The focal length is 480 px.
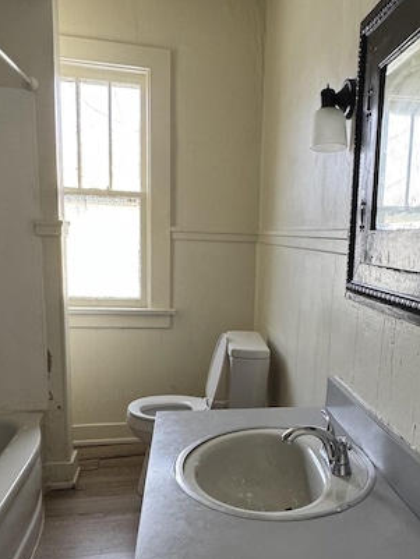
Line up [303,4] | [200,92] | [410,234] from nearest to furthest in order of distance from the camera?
[410,234] → [303,4] → [200,92]

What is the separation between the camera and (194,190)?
288cm

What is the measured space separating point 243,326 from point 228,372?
0.69 meters

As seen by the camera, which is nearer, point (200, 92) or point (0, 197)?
point (0, 197)

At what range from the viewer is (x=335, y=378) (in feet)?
4.60

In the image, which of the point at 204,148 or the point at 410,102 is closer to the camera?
the point at 410,102

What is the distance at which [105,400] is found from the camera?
9.64 ft

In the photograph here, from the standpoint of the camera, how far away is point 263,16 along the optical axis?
2.80 m

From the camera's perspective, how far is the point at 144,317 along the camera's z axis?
114 inches

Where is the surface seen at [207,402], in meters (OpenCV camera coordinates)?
(0.00, 0.65, 2.46)

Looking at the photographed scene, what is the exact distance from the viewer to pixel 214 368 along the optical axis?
8.26 ft

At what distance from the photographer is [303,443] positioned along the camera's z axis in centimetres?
125

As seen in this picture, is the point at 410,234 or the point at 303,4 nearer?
the point at 410,234

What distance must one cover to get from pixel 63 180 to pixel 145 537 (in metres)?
2.18

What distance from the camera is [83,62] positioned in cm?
277

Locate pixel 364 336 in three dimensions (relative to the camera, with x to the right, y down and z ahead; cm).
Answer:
(42, 16, 121)

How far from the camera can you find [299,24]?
2041 millimetres

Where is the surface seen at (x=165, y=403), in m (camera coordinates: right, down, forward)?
(-0.22, 0.68, 2.59)

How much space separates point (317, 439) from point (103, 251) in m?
2.02

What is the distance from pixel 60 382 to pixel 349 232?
178 cm

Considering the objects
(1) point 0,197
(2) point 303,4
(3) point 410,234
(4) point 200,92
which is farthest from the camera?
(4) point 200,92

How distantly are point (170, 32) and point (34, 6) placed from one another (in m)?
0.72

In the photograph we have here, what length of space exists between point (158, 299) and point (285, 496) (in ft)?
5.99
